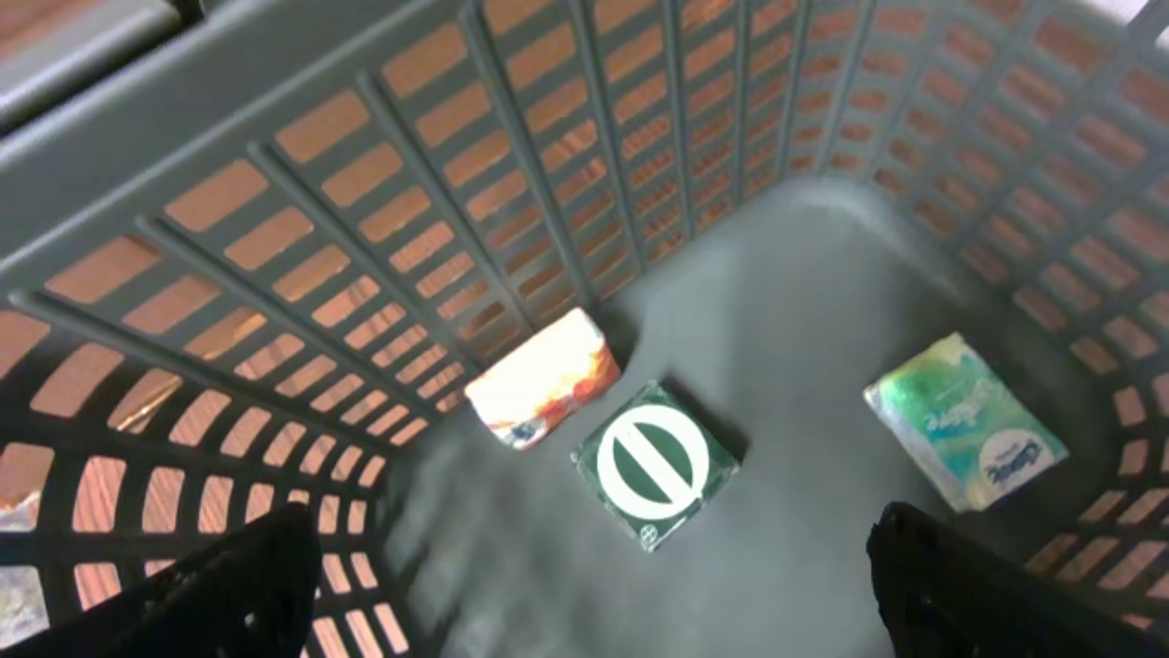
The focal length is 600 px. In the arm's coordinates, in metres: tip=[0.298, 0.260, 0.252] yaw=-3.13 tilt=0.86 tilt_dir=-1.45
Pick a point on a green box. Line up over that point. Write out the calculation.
Green box: pixel (654, 466)
Going straight down, the gripper lands at: (641, 567)
Offset right in the image ≈ 0.009 m
Offset up in the image ≈ 0.048 m
Image right, in the arm's axes = (cos(yaw), sin(yaw)) = (cos(-3.13), sin(-3.13)) = (-1.000, -0.012)
Image up, in the arm's axes = (-sin(yaw), cos(yaw)) = (0.012, -1.000)
Move = offset right × image right + offset up × image up = 0.009 × (-1.000, -0.012) + 0.048 × (0.012, -1.000) = (-0.008, -0.048) m
Goal = tip + move = (0.298, 0.260) + (-0.008, -0.048) = (0.290, 0.212) m
Distance to move = √((-0.008)² + (-0.048)²) = 0.049 m
Lined up before the move (within 0.02 m)? 0.049 ≥ 0.02, so no
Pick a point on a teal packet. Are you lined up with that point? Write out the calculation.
Teal packet: pixel (979, 446)
Going straight down, the gripper lands at: (641, 567)
Offset right in the image ≈ 0.160 m
Offset up in the image ≈ 0.053 m
Image right, in the arm's axes = (cos(yaw), sin(yaw)) = (cos(-3.13), sin(-3.13)) = (-1.000, -0.012)
Image up, in the arm's axes = (-sin(yaw), cos(yaw)) = (0.012, -1.000)
Move = offset right × image right + offset up × image up = 0.160 × (-1.000, -0.012) + 0.053 × (0.012, -1.000) = (-0.159, -0.055) m
Goal = tip + move = (0.298, 0.260) + (-0.159, -0.055) = (0.139, 0.205) m
Distance to move = √((-0.159)² + (-0.055)²) = 0.168 m
Lined up (within 0.02 m)? 0.168 ≥ 0.02, so no
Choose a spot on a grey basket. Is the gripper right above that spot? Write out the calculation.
Grey basket: pixel (368, 180)
Going straight down, the gripper lands at: (641, 567)
Offset right in the image ≈ -0.081 m
Offset up in the image ≈ 0.116 m
Image right, in the arm's axes = (cos(yaw), sin(yaw)) = (cos(-3.13), sin(-3.13)) = (-1.000, -0.012)
Image up, in the arm's axes = (-sin(yaw), cos(yaw)) = (0.012, -1.000)
Move = offset right × image right + offset up × image up = -0.081 × (-1.000, -0.012) + 0.116 × (0.012, -1.000) = (0.082, -0.115) m
Goal = tip + move = (0.298, 0.260) + (0.082, -0.115) = (0.380, 0.145) m
Distance to move = √(0.082² + (-0.115)²) = 0.141 m
Lined up (within 0.02 m)? 0.141 ≥ 0.02, so no
